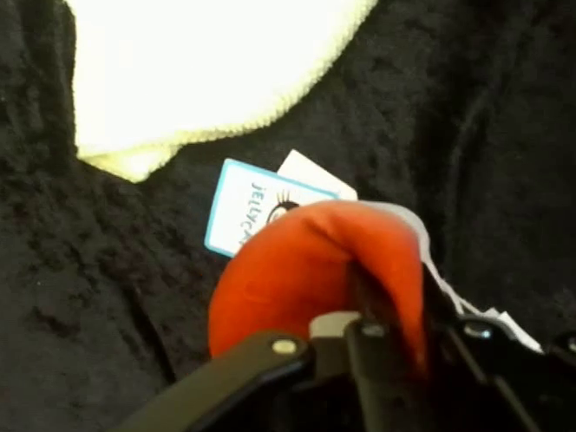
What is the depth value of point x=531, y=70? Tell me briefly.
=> 19.9 centimeters.
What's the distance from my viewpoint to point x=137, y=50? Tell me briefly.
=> Roughly 20.0 centimeters from the viewpoint.
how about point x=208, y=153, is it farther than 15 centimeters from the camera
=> yes
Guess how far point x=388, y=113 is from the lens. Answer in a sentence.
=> It's roughly 20.6 centimeters from the lens.
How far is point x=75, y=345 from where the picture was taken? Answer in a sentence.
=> It's 23.5 centimeters away.
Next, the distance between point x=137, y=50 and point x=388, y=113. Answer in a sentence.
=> That's roughly 8.2 centimeters.
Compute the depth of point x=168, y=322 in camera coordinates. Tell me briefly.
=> Somewhere near 22.9 centimeters.
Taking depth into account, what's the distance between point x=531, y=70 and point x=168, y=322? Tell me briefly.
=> Looks like 14.8 centimeters.
